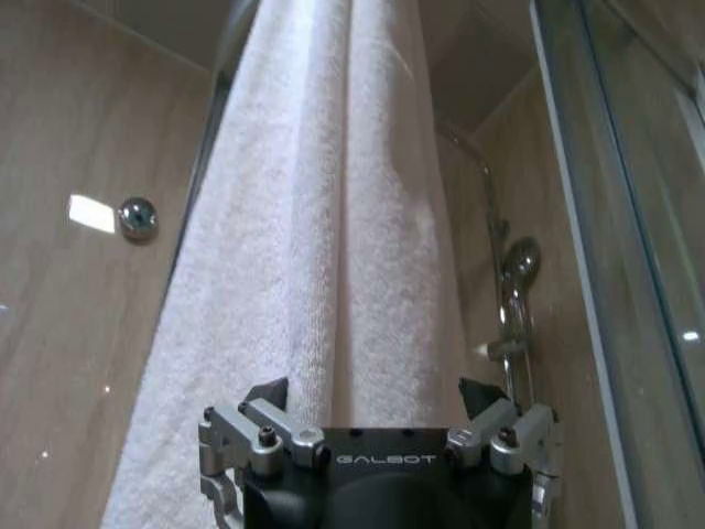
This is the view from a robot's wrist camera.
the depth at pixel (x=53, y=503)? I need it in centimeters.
72.5 centimeters
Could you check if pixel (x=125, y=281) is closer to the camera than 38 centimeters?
no
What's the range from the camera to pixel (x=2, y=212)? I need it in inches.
31.7 inches
